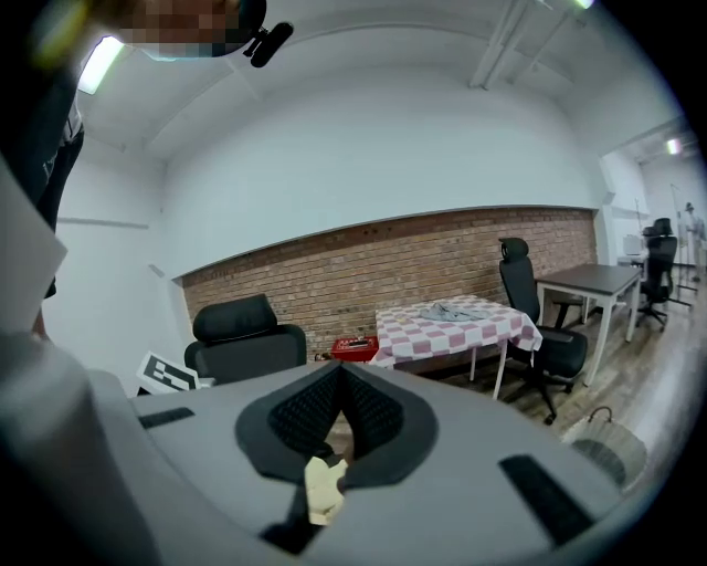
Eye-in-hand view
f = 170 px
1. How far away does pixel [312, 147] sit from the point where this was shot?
about 108.6cm
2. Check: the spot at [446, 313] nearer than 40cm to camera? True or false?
false
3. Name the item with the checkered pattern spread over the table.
A tablecloth
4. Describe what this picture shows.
A wide-angle view past a dark gripper shows a room with white and brick walls, black office chairs, a table with a checkered cloth and a plain desk.
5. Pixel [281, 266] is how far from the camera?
about 139.0cm
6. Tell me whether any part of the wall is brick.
Yes, the lower part of the back wall is brick.
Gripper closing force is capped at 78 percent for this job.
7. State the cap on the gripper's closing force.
78 percent
